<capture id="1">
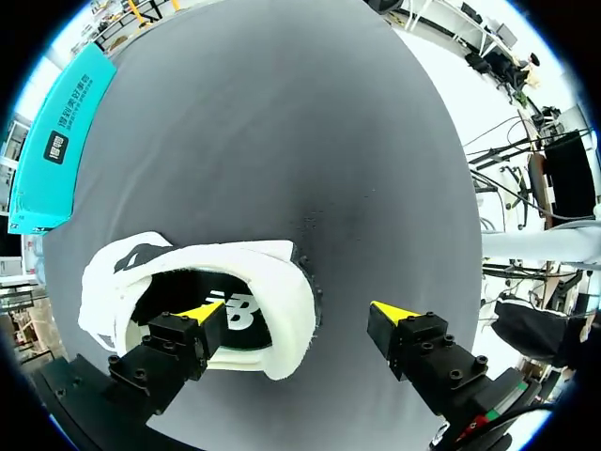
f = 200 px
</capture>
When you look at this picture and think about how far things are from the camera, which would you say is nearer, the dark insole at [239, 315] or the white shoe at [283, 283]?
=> the white shoe
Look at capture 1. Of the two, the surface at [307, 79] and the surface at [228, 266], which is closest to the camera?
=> the surface at [228, 266]
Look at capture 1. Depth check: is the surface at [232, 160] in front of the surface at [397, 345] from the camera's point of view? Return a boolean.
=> false
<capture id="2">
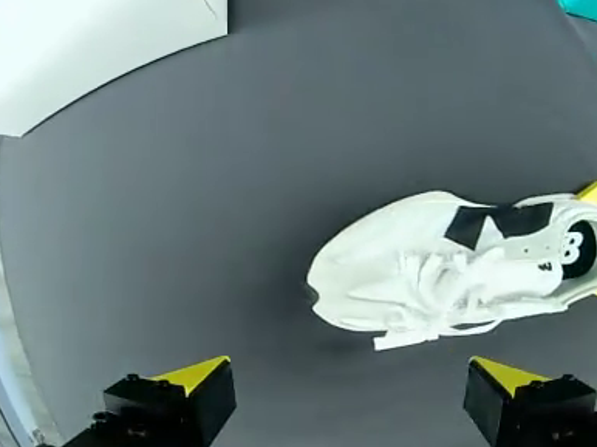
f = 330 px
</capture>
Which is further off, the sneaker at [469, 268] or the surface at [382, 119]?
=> the surface at [382, 119]
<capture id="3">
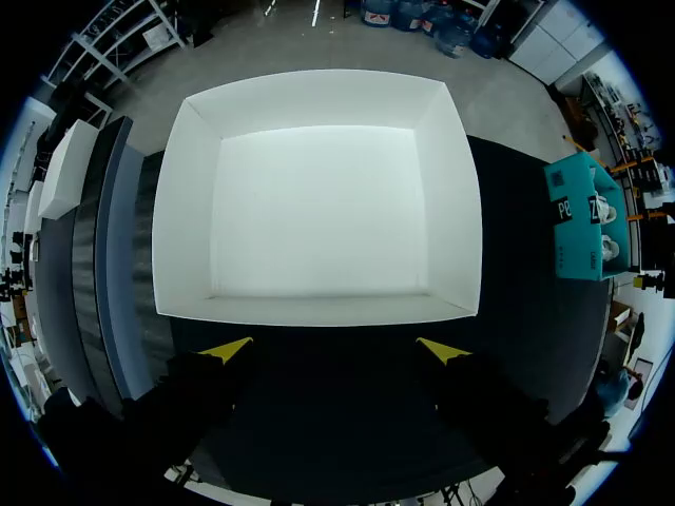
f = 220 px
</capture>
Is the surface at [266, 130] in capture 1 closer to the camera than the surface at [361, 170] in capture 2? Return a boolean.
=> true
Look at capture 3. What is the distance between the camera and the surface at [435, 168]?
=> 295mm
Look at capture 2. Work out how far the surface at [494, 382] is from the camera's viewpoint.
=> 73mm
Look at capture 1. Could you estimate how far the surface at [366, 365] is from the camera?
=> 184mm
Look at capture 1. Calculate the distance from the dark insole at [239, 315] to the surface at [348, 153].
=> 187mm
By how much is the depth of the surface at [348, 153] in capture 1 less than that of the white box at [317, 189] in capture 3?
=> 150mm
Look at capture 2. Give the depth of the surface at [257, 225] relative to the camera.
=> 305mm
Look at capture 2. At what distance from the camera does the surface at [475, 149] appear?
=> 268mm
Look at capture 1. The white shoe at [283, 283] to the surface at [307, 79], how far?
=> 247mm
